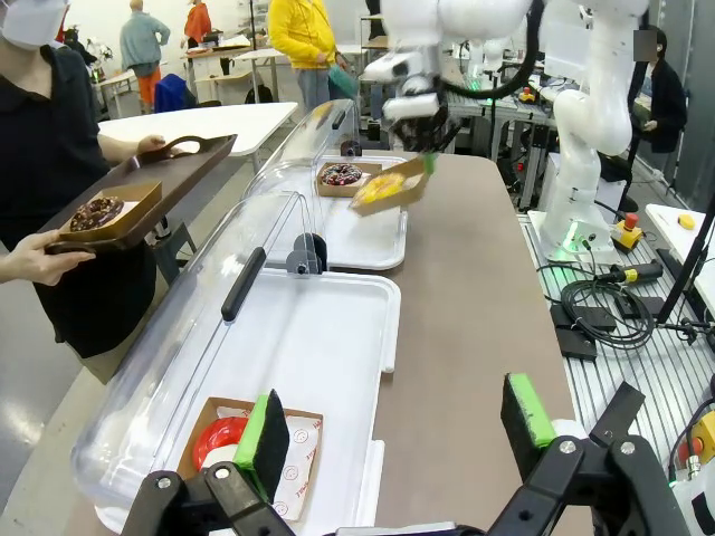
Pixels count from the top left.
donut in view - yes
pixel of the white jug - not in the image
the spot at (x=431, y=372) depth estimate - 51.7 centimetres
